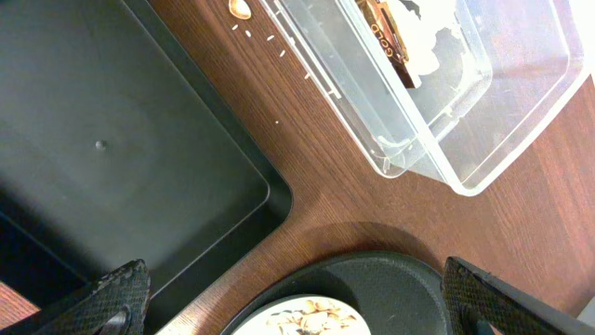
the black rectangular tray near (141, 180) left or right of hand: left
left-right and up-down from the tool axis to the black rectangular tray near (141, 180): left: 12.9 centimeters; down: 4.6 centimeters
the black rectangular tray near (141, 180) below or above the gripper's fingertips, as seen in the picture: above
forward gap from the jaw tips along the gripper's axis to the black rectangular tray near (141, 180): 14.7 centimeters
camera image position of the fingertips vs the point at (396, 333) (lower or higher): higher
